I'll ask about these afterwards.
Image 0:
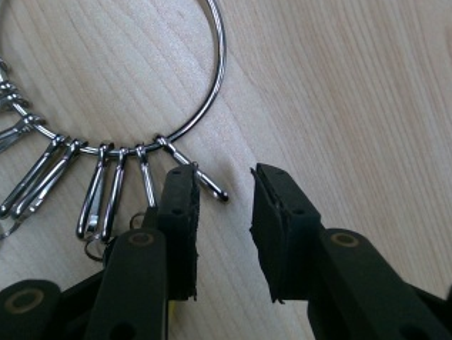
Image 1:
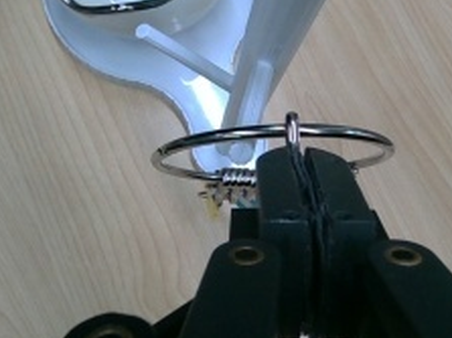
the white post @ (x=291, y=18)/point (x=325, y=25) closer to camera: white post @ (x=291, y=18)
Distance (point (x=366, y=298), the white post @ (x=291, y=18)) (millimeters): 89
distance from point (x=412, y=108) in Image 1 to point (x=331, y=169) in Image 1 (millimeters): 303
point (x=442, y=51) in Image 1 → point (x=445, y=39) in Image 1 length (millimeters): 12
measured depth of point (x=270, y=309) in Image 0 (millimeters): 139
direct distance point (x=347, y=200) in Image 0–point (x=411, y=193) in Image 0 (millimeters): 31
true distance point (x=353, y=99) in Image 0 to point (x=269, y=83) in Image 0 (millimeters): 38
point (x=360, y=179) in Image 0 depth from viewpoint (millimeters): 143
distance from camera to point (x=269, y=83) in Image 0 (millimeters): 132
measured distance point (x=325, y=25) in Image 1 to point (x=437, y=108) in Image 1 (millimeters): 120
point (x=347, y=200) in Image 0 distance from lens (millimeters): 142
